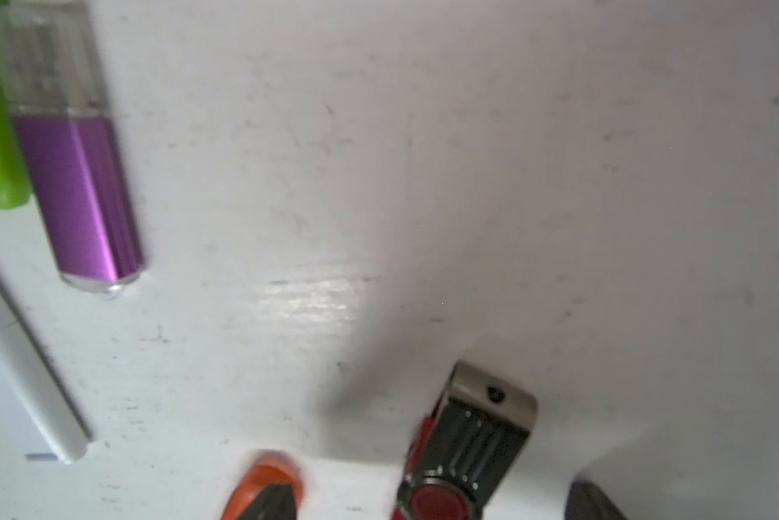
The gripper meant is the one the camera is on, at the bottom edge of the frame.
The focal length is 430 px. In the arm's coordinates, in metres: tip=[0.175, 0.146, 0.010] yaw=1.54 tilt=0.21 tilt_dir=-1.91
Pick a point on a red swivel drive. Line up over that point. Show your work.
Red swivel drive: at (459, 466)
Going straight down, the gripper lands at: (419, 510)
Error right in the picture ≈ 0.009 m
Error up in the picture ≈ 0.016 m
Picture right, in the arm's axes = (cos(yaw), sin(yaw)) = (cos(1.54), sin(1.54)) = (0.031, 1.000)
Picture up, in the arm's axes = (-sin(yaw), cos(yaw)) = (-1.000, 0.031)
Move = error right × picture right + error up × picture up = 0.009 × (0.031, 1.000) + 0.016 × (-1.000, 0.031) = (-0.016, 0.009) m
Target = tip + move = (0.175, 0.146) + (-0.016, 0.009) = (0.159, 0.155) m
Length of the move = √((-0.016)² + 0.009²) = 0.018 m
Lined up already (within 0.02 m)? 0.018 < 0.02, so yes
